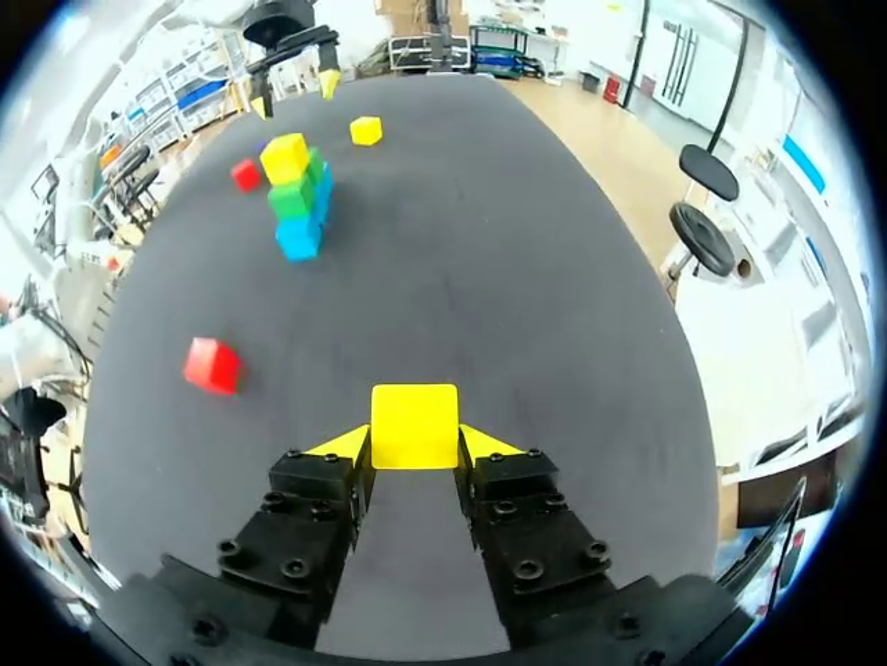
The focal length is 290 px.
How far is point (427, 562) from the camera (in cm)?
13.3
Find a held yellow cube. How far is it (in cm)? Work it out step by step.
Pixel: (415, 418)
Endpoints: (370, 427), (458, 427)
Span in pixels = 458 - 370 = 88 px
Real span: about 3.2 cm
Depth = focal length * real span / span in pixels = 290 * 3.2 / 88 = 10.5 cm
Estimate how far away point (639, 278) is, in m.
0.224
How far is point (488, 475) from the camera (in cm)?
7.2
